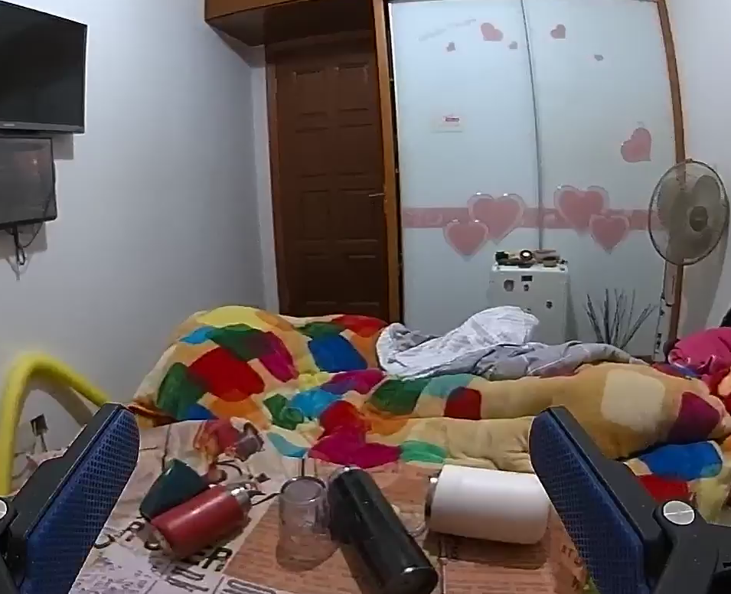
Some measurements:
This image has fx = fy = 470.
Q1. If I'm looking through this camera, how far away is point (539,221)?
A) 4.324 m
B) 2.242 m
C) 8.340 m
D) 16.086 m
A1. B)

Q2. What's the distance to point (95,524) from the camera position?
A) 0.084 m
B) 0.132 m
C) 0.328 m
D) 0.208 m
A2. A)

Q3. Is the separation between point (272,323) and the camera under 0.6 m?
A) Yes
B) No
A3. B)

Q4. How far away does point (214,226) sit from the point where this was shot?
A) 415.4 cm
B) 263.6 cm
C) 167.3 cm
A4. B)

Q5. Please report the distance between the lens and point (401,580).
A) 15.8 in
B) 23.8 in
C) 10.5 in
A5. A)

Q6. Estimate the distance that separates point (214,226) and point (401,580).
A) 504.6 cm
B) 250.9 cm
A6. B)

